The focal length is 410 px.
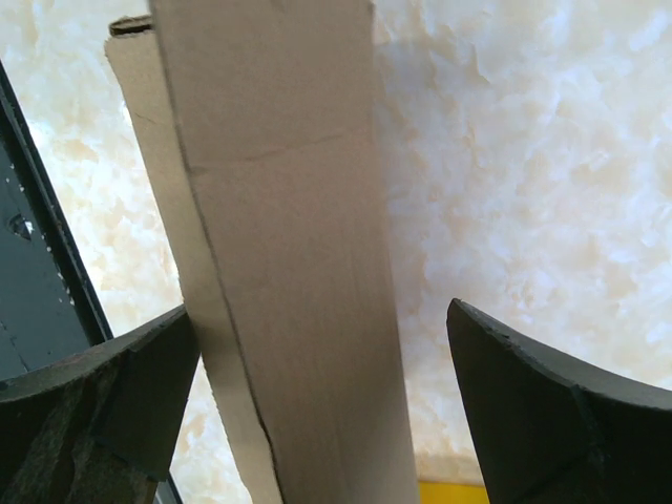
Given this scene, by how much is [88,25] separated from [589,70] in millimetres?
322

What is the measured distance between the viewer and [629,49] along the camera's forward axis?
0.845ft

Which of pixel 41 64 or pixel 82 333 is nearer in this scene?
pixel 41 64

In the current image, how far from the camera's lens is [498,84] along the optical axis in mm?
267

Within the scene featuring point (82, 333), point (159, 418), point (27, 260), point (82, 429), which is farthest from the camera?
point (82, 333)

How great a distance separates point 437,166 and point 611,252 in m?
0.151

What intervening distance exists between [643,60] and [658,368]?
248 mm

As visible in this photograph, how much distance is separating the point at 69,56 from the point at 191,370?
9.67 inches

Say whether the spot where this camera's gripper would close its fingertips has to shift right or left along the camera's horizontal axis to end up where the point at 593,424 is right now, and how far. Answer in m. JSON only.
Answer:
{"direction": "right", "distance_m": 0.047}

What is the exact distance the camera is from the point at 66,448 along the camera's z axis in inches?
2.84

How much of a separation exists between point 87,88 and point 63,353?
0.218 meters

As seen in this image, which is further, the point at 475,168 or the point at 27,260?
the point at 27,260

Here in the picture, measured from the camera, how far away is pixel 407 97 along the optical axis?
271 mm

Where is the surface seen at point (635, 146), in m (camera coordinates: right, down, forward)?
(0.206, -0.075, 0.279)

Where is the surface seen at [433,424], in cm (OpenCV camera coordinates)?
(8.8, 15.3, 37.1)

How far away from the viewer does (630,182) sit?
11.34 inches

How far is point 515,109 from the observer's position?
0.272 metres

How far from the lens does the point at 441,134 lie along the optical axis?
27.9 centimetres

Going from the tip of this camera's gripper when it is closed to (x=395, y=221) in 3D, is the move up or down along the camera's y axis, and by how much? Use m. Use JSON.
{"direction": "up", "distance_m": 0.045}

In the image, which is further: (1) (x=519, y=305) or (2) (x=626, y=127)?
(1) (x=519, y=305)

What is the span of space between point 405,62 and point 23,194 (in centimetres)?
28.7

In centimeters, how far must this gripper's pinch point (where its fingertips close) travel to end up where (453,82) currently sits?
19.5

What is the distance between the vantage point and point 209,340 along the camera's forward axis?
0.383ft

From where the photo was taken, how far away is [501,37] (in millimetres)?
256

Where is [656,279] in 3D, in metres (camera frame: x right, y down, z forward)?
(0.249, 0.019, 0.315)

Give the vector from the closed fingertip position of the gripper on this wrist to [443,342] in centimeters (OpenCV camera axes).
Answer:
(9.3, 5.2, 19.0)

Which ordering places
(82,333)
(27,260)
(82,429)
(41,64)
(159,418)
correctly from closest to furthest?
(82,429) < (159,418) < (41,64) < (27,260) < (82,333)
